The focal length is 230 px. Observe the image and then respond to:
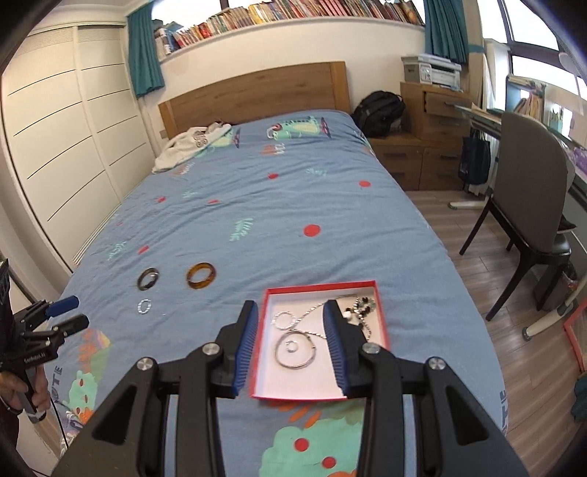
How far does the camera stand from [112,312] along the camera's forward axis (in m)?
0.46

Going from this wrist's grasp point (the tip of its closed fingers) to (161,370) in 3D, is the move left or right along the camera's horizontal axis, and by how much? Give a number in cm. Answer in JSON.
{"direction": "left", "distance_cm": 5.1}

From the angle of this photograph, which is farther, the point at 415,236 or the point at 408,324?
the point at 415,236

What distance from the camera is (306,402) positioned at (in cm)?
27.8

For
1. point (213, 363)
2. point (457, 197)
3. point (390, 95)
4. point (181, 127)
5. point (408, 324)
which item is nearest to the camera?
point (213, 363)

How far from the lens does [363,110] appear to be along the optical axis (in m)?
1.36

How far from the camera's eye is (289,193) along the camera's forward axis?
2.443 ft

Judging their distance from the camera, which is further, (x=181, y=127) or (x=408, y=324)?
(x=181, y=127)

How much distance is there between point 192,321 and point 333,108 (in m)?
1.70

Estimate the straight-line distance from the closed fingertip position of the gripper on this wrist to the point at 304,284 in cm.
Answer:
32.6

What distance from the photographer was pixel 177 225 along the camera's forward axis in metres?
0.71

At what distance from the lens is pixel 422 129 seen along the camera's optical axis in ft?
4.02

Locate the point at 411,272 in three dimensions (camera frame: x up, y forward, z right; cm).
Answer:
(-5.3, 42.3, 25.6)

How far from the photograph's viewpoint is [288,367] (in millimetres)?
329

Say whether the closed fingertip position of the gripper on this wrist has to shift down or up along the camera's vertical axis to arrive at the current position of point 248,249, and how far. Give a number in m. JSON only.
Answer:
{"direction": "up", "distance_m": 0.031}

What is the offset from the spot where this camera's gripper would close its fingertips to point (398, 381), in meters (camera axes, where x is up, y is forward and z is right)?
(-0.008, -0.070, 0.035)

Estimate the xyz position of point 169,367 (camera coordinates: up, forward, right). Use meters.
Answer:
(-0.047, 0.070, -0.047)

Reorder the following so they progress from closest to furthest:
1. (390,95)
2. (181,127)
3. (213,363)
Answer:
(213,363) → (390,95) → (181,127)

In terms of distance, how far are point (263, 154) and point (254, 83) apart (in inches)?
32.31

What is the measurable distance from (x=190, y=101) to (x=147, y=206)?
1153mm

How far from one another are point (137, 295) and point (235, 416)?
1.360 ft

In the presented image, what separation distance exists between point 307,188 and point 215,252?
383 millimetres

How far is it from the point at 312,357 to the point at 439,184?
69.12 inches

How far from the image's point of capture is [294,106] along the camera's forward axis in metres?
1.48

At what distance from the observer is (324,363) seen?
12.80 inches

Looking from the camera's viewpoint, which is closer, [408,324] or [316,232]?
[408,324]

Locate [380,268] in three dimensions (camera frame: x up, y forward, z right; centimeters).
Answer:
(-4.5, 44.4, 19.0)
